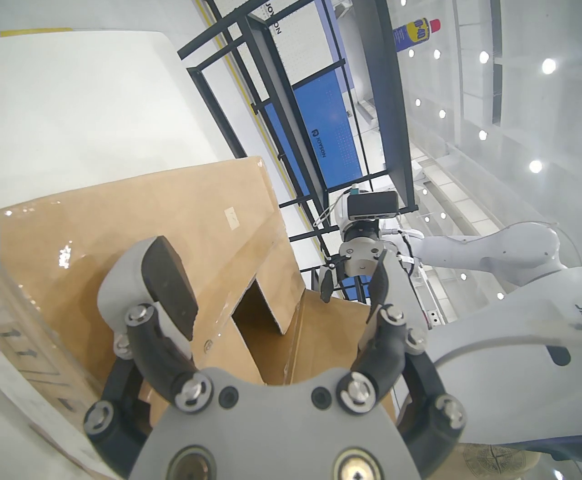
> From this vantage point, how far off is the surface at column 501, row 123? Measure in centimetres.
345.6 centimetres
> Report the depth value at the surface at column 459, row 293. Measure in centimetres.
410.2 centimetres
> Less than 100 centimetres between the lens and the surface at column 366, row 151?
no
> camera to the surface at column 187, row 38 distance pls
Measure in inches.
67.8 inches
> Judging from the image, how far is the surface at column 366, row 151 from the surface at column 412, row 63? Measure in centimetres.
305.3 centimetres
